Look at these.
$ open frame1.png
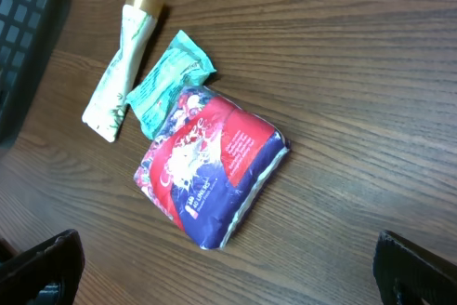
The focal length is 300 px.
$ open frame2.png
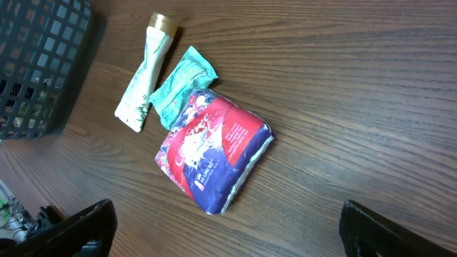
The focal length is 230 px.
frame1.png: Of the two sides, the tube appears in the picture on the left.
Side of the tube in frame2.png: left.
